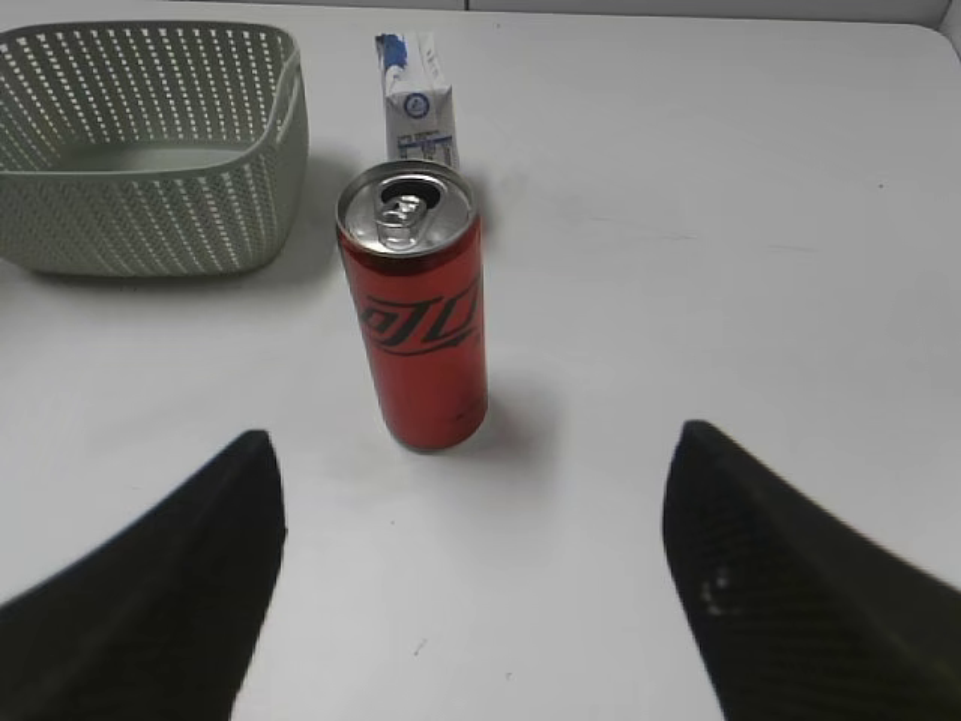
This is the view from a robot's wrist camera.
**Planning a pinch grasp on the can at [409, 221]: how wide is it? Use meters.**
0.050 meters

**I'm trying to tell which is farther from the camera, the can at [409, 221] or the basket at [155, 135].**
the basket

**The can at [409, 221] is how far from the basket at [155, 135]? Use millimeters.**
364 millimeters

